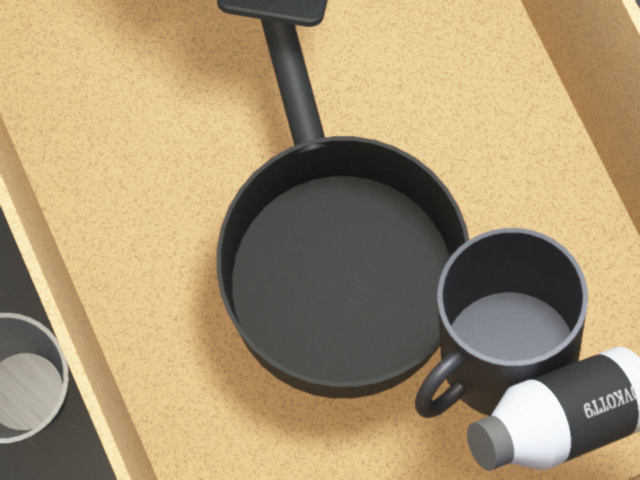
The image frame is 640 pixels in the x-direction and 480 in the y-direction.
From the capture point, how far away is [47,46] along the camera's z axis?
124.5 cm

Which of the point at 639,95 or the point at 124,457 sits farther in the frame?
the point at 639,95

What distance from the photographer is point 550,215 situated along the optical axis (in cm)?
121.8

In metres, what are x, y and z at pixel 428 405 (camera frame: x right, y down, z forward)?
(0.066, 0.100, 1.016)

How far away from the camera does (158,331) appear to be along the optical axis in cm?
120.2

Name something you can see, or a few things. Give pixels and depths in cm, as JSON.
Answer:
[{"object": "mug", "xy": [504, 318], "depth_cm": 109.8}, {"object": "bottle", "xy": [562, 414], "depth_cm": 98.0}]

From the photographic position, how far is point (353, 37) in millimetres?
1246

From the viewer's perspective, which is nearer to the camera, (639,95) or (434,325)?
(639,95)

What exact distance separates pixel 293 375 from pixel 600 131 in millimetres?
289

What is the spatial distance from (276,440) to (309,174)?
191 millimetres

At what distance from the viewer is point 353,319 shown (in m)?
1.20

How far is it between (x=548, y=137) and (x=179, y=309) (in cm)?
29.7

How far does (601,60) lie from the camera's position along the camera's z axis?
1118mm

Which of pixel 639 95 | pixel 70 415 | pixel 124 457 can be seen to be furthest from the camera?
pixel 70 415

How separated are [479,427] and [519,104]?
0.33 metres

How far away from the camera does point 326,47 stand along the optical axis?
4.082 ft

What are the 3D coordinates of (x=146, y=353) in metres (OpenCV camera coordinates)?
(-0.124, 0.081, 1.199)

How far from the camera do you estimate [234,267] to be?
1.21 m
